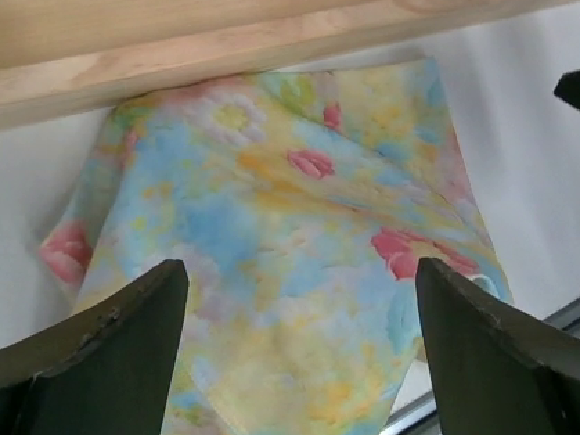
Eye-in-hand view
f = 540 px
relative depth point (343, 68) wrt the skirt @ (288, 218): 0.130 m
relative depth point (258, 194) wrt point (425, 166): -0.134 m
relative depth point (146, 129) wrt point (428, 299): 0.160 m
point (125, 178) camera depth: 0.284 m
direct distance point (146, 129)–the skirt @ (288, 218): 0.098 m
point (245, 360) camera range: 0.253 m
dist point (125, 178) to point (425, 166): 0.227 m
